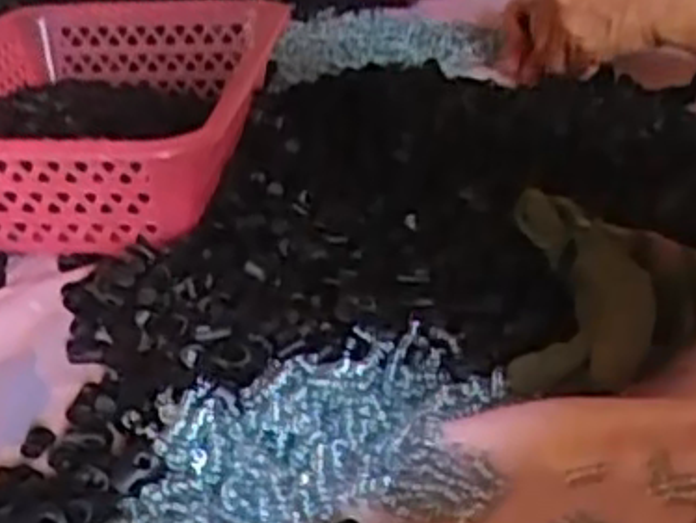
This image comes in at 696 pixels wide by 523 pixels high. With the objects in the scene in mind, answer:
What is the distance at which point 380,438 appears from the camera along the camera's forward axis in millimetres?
435

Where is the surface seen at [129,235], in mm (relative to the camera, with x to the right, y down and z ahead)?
(-117, -14, 580)

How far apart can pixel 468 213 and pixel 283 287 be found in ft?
0.386

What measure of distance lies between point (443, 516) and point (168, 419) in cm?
11.4

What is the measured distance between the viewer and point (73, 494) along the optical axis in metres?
0.394

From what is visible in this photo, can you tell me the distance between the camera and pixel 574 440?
43.0 centimetres

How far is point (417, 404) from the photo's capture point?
0.455 meters

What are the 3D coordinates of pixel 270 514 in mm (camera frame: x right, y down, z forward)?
(-29, 94, 398)

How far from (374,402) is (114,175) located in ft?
0.640

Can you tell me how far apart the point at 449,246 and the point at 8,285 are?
0.234 m

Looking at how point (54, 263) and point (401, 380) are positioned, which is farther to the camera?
point (54, 263)

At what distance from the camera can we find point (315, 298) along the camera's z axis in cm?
51.9

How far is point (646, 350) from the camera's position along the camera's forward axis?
0.472m

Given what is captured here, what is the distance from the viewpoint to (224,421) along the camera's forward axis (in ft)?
1.395

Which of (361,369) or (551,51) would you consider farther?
(551,51)

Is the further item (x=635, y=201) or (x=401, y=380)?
(x=635, y=201)

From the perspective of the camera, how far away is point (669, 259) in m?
0.493

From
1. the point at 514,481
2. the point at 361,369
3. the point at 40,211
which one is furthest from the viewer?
the point at 40,211

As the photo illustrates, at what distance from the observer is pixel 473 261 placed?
0.543 metres

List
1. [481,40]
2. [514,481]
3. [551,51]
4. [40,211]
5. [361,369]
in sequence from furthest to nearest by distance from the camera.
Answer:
[481,40]
[551,51]
[40,211]
[361,369]
[514,481]

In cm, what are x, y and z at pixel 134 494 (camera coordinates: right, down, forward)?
(-8.0, 8.7, 39.9)

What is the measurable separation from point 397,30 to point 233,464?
0.601 meters

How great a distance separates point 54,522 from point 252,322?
13.9 cm
